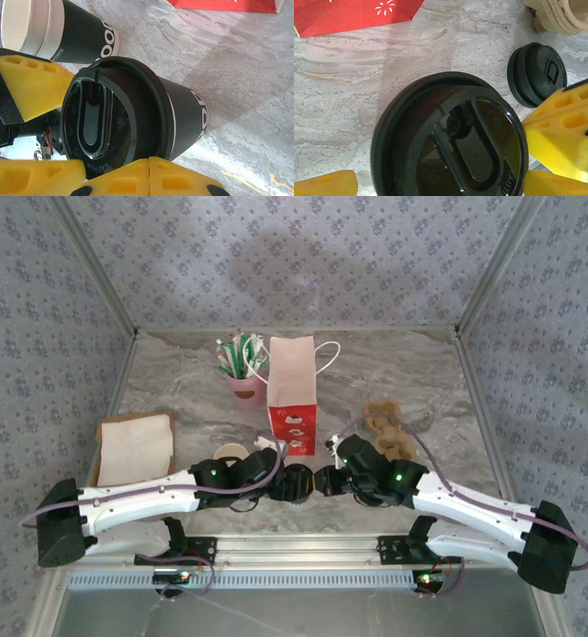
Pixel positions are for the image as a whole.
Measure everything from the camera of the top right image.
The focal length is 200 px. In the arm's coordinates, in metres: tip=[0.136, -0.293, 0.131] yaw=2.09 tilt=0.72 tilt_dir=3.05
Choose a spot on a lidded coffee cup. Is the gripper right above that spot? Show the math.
Lidded coffee cup: at (451, 152)
Spot straight below the gripper: (437, 180)
Gap right in the picture ≈ 0.005 m
Gap up in the picture ≈ 0.013 m
Picture right, in the arm's axes = (cos(yaw), sin(yaw)) = (cos(2.09), sin(2.09)) = (-0.496, 0.868)
Picture up, in the arm's axes = (-sin(yaw), cos(yaw)) = (-0.868, -0.496)
Move = gap right × picture right + gap up × picture up = 0.005 × (-0.496, 0.868) + 0.013 × (-0.868, -0.496) = (-0.014, -0.002) m
New position = tip + move = (0.136, -0.293) + (-0.014, -0.002) = (0.122, -0.295) m
Length of the move = √((-0.014)² + (-0.002)²) = 0.014 m
Lined up (within 0.02 m)? 0.014 < 0.02, so yes
